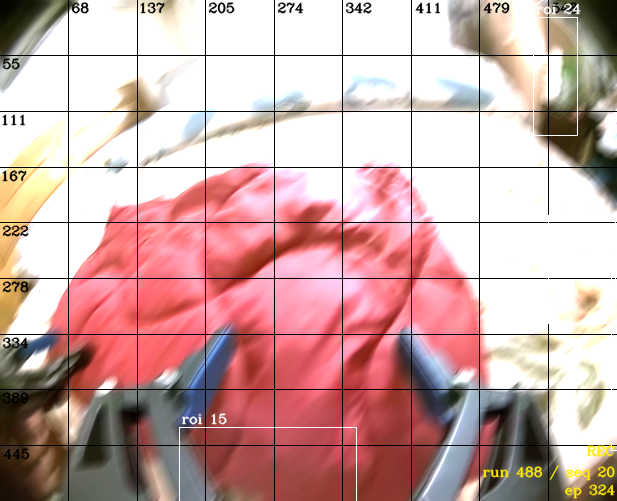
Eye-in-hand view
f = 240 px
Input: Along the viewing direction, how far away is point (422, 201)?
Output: 18.4 cm
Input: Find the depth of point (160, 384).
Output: 6.2 cm
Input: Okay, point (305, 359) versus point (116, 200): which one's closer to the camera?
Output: point (305, 359)
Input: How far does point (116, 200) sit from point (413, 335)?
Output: 93.0 cm
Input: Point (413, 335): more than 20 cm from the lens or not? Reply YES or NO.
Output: NO
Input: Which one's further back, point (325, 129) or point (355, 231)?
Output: point (325, 129)
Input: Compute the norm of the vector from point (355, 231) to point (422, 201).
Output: 7.8 cm
